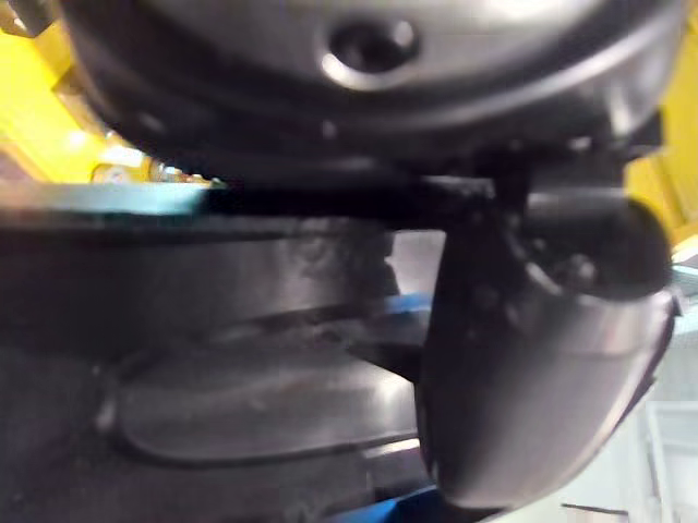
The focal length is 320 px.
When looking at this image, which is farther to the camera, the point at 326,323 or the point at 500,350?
the point at 326,323

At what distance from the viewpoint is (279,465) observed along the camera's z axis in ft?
0.309

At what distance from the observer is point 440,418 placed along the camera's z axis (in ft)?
0.233

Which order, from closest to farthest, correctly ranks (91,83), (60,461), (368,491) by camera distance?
(91,83), (60,461), (368,491)

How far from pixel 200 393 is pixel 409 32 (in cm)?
9.3

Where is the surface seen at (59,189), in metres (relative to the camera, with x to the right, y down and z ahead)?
(-0.059, -0.017, 0.063)

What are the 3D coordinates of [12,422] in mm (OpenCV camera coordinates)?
(-77, 32, 70)

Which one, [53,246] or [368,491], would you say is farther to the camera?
[368,491]

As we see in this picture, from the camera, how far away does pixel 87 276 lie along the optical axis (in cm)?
6.8

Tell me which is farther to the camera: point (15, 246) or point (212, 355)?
point (212, 355)

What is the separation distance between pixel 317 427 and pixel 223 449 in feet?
0.084

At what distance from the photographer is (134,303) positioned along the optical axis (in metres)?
0.073

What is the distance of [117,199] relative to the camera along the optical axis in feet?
0.205

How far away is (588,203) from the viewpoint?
0.053 meters

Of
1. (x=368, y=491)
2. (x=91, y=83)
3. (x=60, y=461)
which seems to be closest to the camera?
(x=91, y=83)

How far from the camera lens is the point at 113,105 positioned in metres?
0.050

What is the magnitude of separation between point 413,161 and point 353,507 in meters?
0.106

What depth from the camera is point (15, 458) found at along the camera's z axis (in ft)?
0.235

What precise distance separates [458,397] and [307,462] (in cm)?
5.6

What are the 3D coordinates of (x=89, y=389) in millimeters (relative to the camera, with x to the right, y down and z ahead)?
(-66, 27, 78)

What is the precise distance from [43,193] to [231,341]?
47 millimetres

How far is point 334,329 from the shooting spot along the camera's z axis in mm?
85
